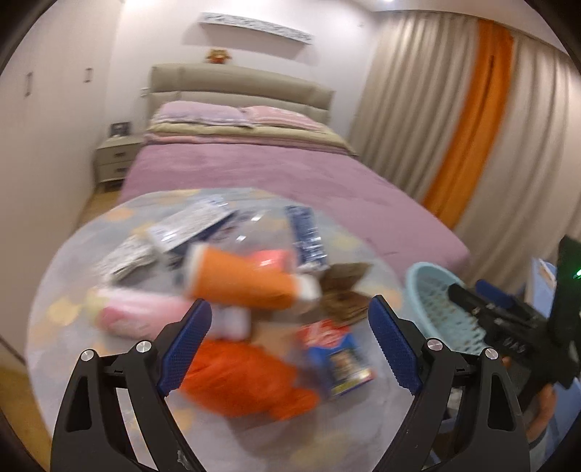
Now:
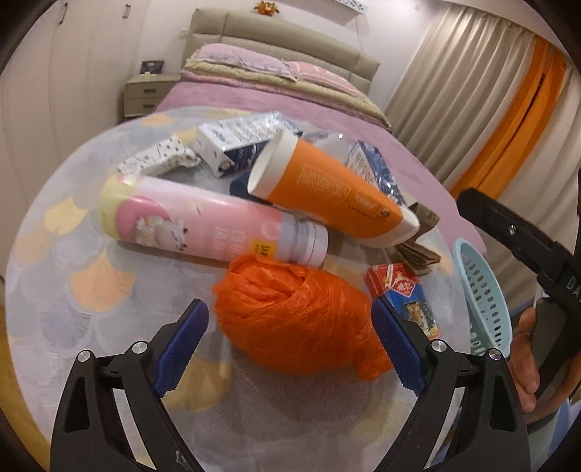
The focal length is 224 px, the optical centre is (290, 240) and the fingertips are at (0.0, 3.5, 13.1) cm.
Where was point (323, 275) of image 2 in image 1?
[237, 348]
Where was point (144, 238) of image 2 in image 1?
[121, 332]
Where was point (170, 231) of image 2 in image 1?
[138, 326]
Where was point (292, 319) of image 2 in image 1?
[205, 384]
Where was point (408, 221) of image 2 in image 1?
[302, 297]
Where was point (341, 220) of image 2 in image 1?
[254, 303]
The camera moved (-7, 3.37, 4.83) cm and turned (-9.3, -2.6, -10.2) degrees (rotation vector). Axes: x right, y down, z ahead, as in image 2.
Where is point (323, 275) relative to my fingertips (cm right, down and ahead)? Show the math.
In image 1: (237, 348)
Lens distortion: too large to triangulate
Depth ≈ 12.5 cm
Right of the camera = (x − centre x) × depth / focal length = (323 − 290) × 12.5 / 224 = 1.8 cm
Down from the camera = (y − centre y) × depth / focal length = (275 − 240) × 12.5 / 224 = 2.0 cm
From the fingertips = (right, down, depth) − fingertips = (1.8, 2.0, 12.5) − (0.0, 3.5, 13.1) = (1.8, -1.5, -0.6) cm
Would closing now pinch that exact spot? maybe
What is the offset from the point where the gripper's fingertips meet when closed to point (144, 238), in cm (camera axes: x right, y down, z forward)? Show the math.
In image 1: (121, 332)
Lens distortion: too large to triangulate
Depth ≈ 12.2 cm
Right of the camera ≈ -9.5 cm
Down from the camera ≈ -0.1 cm
From the fingertips = (right, down, depth) − fingertips = (-9.5, -0.1, 12.2) − (0.0, 3.5, 13.1) = (-9.5, -3.6, -0.9) cm
Would closing now pinch that exact spot? no
